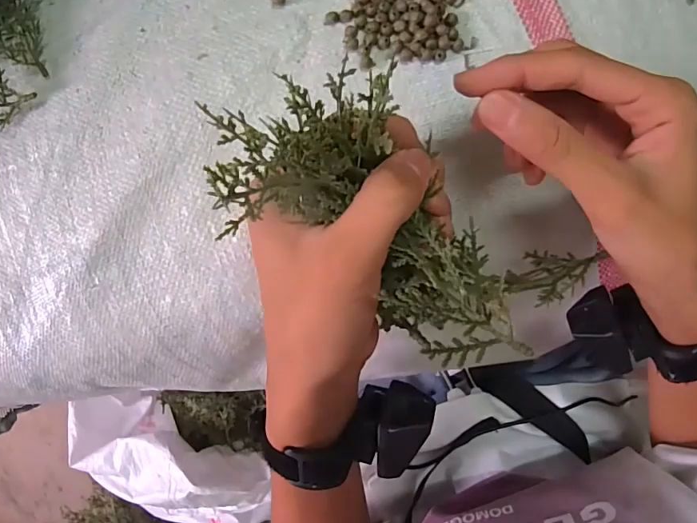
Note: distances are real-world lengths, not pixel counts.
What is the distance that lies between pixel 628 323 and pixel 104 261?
0.985 feet

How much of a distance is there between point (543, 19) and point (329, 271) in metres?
0.20

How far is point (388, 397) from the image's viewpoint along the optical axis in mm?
257

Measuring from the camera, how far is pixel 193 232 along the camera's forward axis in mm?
266

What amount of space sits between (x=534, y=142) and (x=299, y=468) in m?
0.20

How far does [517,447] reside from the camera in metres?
0.36

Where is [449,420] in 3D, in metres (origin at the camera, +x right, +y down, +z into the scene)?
(0.077, 0.122, 0.359)

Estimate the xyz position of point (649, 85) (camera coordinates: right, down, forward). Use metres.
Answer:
(0.115, -0.070, 0.157)

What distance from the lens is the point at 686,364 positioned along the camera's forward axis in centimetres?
20.9

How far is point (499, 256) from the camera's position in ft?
0.88

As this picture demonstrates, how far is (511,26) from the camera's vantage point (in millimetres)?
249

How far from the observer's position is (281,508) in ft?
0.94

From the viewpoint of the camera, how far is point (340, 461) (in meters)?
0.26

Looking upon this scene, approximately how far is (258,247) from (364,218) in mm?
59

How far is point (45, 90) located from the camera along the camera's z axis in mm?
255

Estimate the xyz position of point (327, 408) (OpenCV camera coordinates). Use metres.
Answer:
(-0.011, 0.073, 0.238)
